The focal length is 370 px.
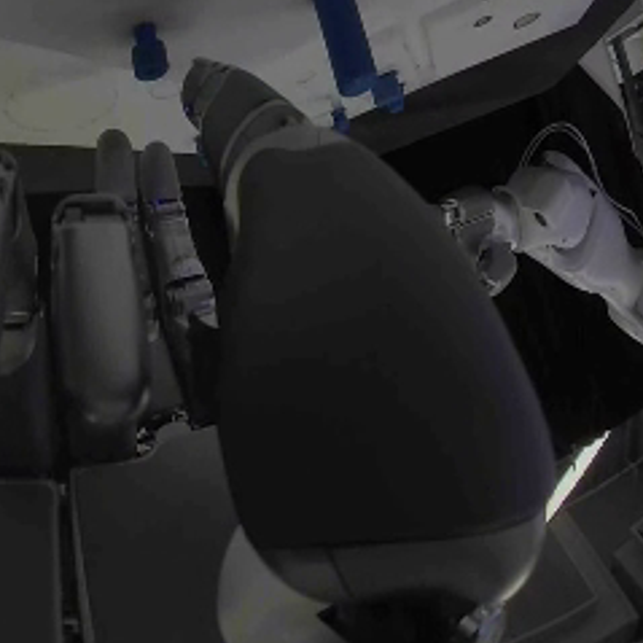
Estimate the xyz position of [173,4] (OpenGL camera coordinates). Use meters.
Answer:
(-0.046, 0.081, -0.090)

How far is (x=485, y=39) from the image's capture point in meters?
0.229

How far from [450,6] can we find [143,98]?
18.4 cm

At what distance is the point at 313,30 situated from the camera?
13.8 cm

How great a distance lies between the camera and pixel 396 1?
0.503 ft

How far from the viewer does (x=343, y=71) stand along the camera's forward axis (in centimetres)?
11.0

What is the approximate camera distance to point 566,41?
319 mm

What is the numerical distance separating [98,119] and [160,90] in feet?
0.144

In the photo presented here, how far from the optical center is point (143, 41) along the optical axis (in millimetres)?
93

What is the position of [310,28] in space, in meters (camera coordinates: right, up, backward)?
(-0.002, 0.101, -0.136)

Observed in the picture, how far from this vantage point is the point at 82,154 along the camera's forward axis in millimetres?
212

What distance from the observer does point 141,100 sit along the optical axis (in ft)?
0.557

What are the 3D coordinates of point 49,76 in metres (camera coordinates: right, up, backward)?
(-0.118, 0.081, -0.112)

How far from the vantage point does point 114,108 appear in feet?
0.540
